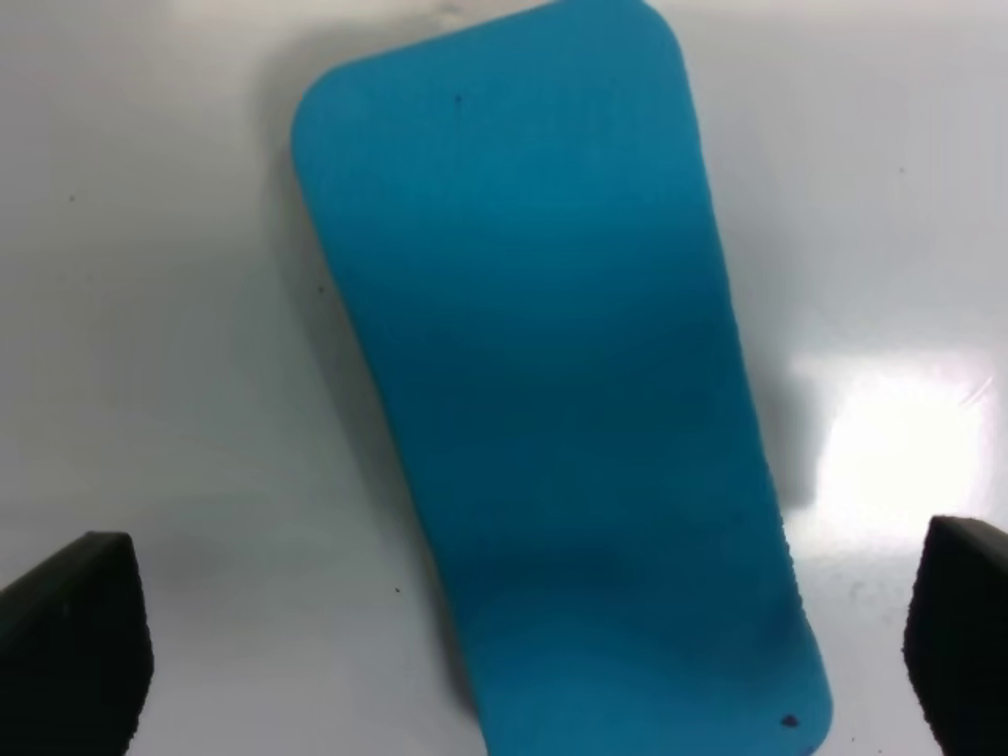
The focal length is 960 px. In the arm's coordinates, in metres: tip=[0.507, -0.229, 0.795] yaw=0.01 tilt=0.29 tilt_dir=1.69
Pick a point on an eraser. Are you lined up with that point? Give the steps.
Eraser: at (552, 396)
Where the gripper would land: (523, 553)
Error right in the image ≈ 0.004 m
Error up in the image ≈ 0.025 m
Image right, in the arm's axes = (cos(yaw), sin(yaw)) = (cos(0.01), sin(0.01)) = (1.000, 0.010)
Image up, in the arm's axes = (-sin(yaw), cos(yaw)) = (-0.010, 1.000)
Move = error right × image right + error up × image up = 0.004 × (1.000, 0.010) + 0.025 × (-0.010, 1.000) = (0.004, 0.025) m
Goal = tip + move = (0.507, -0.229) + (0.004, 0.025) = (0.511, -0.204) m
Length of the move = √(0.004² + 0.025²) = 0.025 m
Lined up (within 0.02 m)? 0.025 ≥ 0.02, so no
